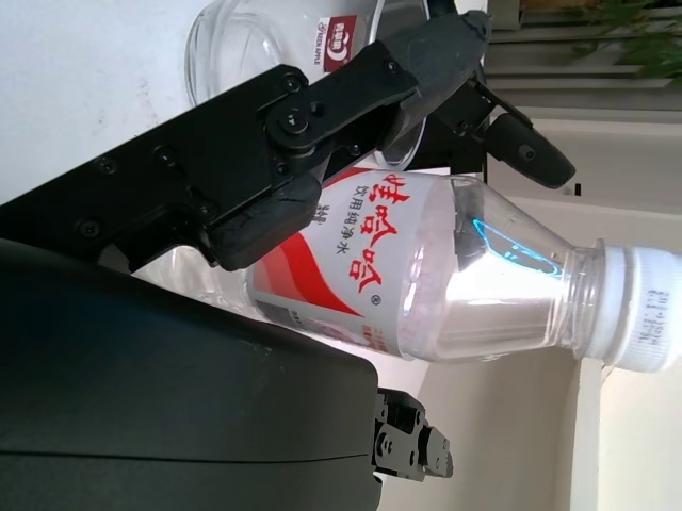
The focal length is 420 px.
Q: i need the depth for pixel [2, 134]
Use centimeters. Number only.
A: 11.3
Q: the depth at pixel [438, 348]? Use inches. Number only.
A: 4.2
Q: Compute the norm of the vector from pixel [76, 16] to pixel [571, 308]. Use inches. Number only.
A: 6.3
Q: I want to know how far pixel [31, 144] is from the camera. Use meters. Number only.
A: 0.119
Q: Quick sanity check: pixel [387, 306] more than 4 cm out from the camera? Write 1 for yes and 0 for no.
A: 1
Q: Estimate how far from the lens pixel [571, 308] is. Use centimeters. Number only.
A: 10.3
